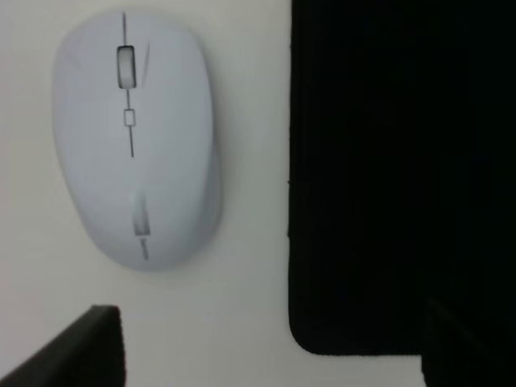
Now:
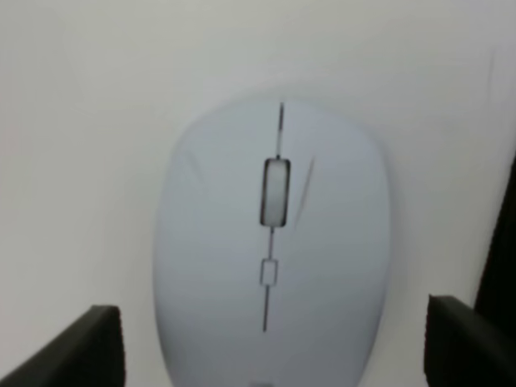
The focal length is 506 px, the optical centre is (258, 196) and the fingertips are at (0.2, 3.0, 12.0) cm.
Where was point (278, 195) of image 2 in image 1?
[128, 67]
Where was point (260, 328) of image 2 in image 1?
[129, 155]
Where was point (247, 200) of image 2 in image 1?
[107, 74]
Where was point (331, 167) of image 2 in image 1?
[160, 45]
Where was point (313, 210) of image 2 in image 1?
[153, 75]
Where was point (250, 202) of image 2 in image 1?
[109, 76]
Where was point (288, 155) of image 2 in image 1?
[131, 42]
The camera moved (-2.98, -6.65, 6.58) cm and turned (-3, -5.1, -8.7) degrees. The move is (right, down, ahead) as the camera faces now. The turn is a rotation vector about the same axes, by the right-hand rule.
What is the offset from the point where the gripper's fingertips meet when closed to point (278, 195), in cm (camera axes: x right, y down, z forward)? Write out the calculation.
Match in image 1: (128, 67)
Lens distortion: small
Corrected for the turn = (128, 67) rotated by (3, 5.1, 8.7) degrees = (196, 26)
Disparity in y = 26 - 195 = -169 px
Pixels from centre = 26 - 196 = -170 px
Depth = (focal length * move down - pixels from centre * move ahead) / disparity = (506 * (-6.65) - (-170) * 6.58) / (-169) = (-3364.9 - (-1118.6)) / (-169) = -2246.3 / (-169) = 13.3 cm
Right of the camera = (x - centre x) * depth / focal length = (278 - 258) * 13.3 / 506 = 0.5 cm
Down from the camera = (y - centre y) * depth / focal length = (195 - 196) * 13.3 / 506 = 0.0 cm
From the fingertips = (right, down, depth) - fingertips = (0.5, 0.0, 13.3) - (0.2, 3.0, 12.0) = (0.3, -3.0, 1.3) cm
Is that point where the fingertips would close? no
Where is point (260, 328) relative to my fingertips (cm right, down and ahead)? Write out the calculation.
Match in image 1: (129, 155)
Lens distortion: small
Corrected for the turn = (129, 155) rotated by (3, 5.1, 8.7) degrees = (185, 114)
Disparity in y = 114 - 328 = -214 px
Pixels from centre = 114 - 196 = -82 px
Depth = (focal length * move down - pixels from centre * move ahead) / disparity = (506 * (-6.65) - (-82) * 6.58) / (-214) = (-3364.9 - (-539.56)) / (-214) = -2825.34 / (-214) = 13.2 cm
Right of the camera = (x - centre x) * depth / focal length = (260 - 258) * 13.2 / 506 = 0.1 cm
Down from the camera = (y - centre y) * depth / focal length = (328 - 196) * 13.2 / 506 = 3.4 cm
From the fingertips = (right, down, depth) - fingertips = (0.1, 3.4, 13.2) - (0.2, 3.0, 12.0) = (-0.1, 0.4, 1.2) cm
Is that point where the fingertips would close? maybe
